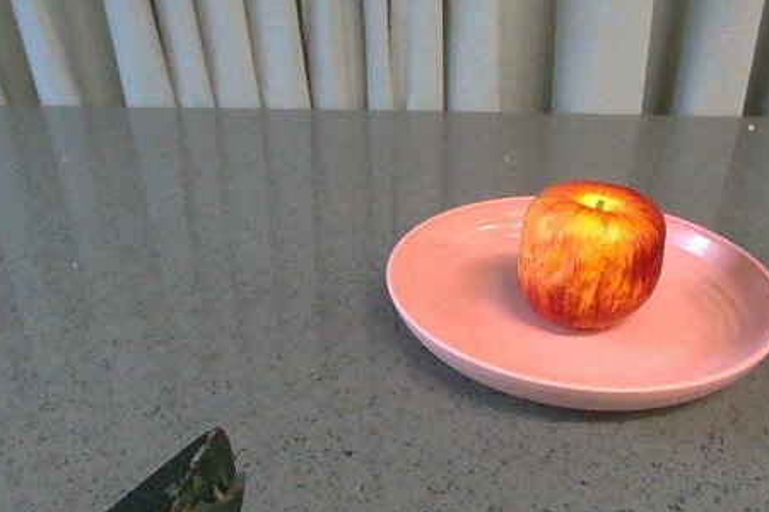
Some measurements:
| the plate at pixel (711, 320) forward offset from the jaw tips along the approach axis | 21.2 centimetres |
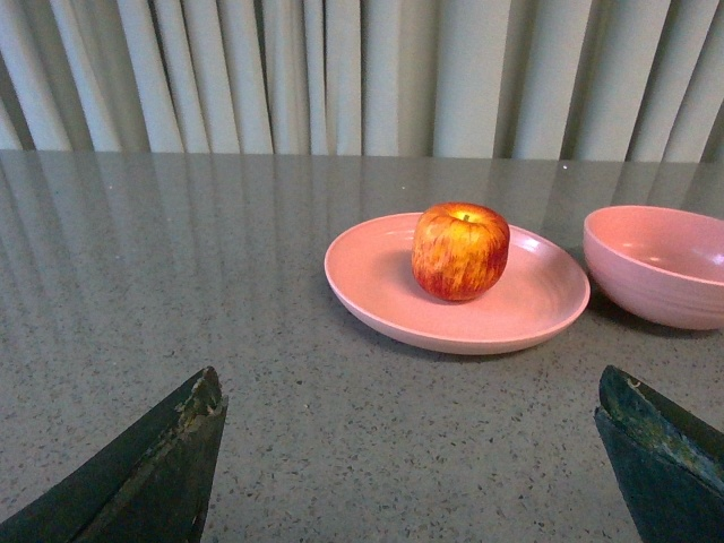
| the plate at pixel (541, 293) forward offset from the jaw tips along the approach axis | 21.4 centimetres |
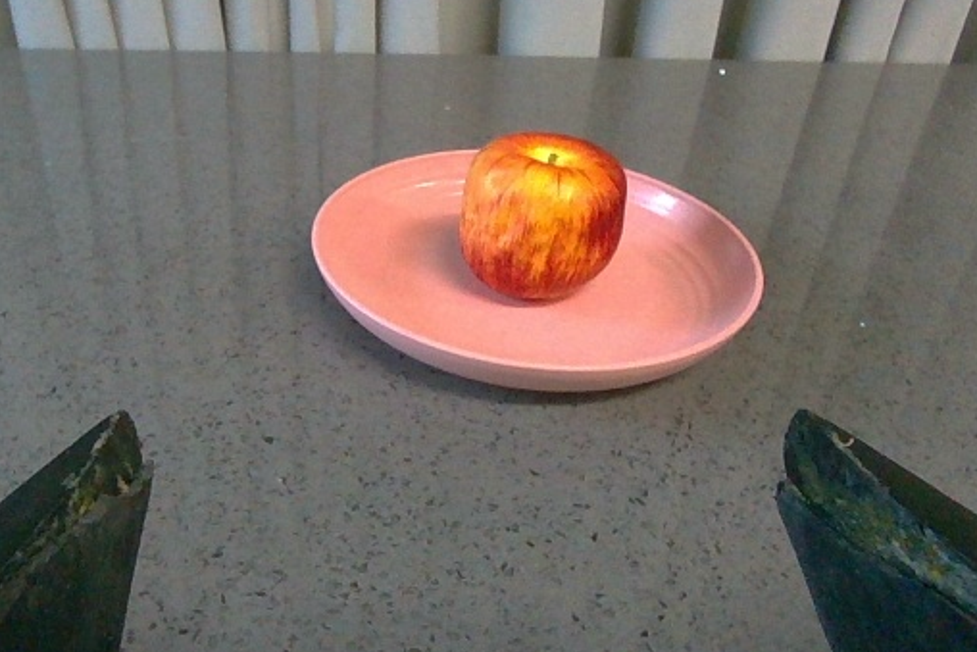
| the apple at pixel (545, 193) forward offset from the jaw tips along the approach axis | 19.3 centimetres |
